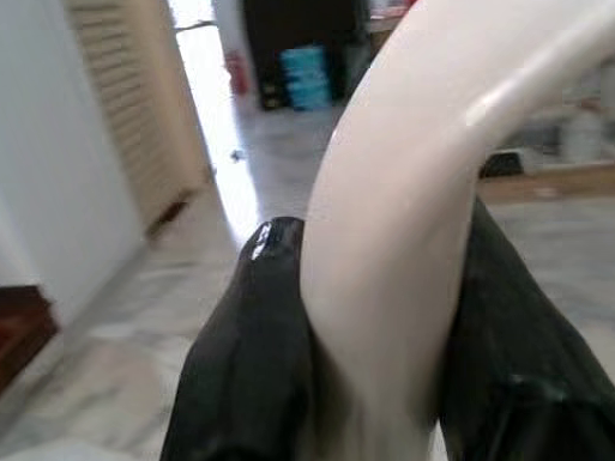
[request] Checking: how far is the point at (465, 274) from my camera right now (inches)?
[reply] I'd estimate 2.5 in.
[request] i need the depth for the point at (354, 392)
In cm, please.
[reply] Looks like 6.5 cm.
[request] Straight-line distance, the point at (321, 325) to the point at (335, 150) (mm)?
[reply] I'd say 22 mm.
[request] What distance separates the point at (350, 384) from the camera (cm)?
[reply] That's 6.5 cm.
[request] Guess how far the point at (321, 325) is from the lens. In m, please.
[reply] Its depth is about 0.061 m.
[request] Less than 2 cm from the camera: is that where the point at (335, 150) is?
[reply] No
